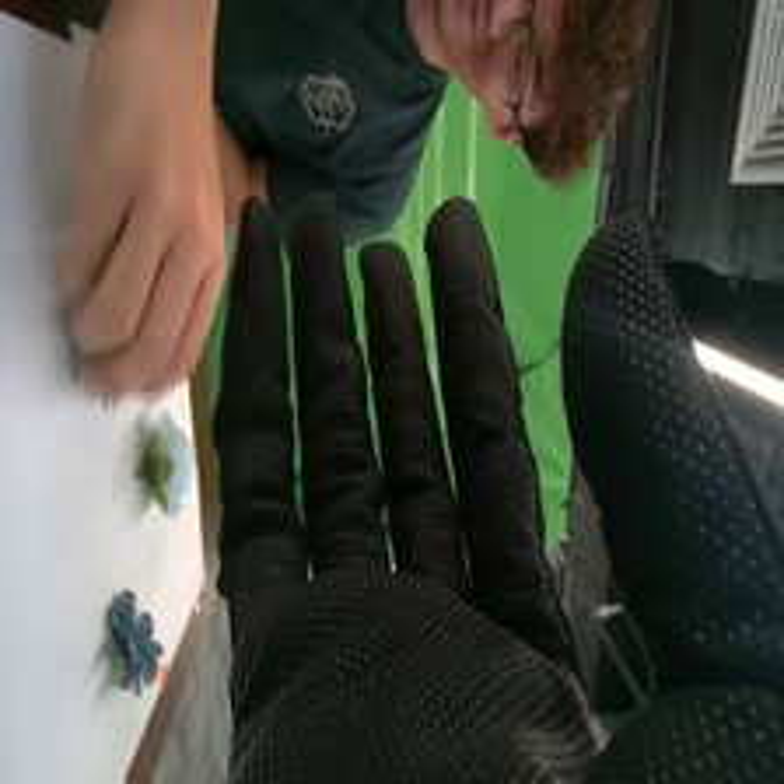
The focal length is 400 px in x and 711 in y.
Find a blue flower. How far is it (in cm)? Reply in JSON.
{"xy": [166, 463], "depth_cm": 31.6}
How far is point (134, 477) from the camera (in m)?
0.31
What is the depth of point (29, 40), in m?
0.21
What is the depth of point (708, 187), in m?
2.01
